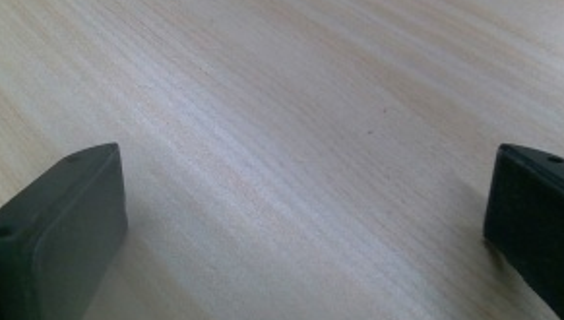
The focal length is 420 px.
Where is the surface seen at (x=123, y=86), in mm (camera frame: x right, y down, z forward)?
(-45, -21, 118)

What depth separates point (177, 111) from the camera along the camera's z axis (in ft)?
0.376

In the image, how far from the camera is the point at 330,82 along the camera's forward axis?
0.392 feet

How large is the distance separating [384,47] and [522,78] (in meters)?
0.039

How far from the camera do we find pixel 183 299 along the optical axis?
0.095m

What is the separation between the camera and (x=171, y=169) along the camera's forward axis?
10.8cm

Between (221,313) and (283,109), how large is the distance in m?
0.054

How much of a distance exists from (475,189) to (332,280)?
0.043 metres

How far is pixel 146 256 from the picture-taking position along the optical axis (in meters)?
0.098

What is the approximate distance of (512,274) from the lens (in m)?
0.090

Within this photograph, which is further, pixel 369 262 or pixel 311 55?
pixel 311 55

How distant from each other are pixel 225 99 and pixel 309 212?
3.9 cm

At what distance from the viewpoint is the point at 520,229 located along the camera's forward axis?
81 millimetres

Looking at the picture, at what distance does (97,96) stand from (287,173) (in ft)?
0.191

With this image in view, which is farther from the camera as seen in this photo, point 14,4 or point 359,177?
point 14,4

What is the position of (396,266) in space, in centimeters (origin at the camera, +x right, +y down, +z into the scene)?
(2.6, 2.4, 9.9)

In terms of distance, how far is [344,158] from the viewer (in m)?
0.110

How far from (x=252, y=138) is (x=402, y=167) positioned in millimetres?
39

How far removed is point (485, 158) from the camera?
0.363 feet

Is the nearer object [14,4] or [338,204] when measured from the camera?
[338,204]

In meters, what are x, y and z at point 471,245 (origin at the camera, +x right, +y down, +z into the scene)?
(0.044, 0.020, 0.100)
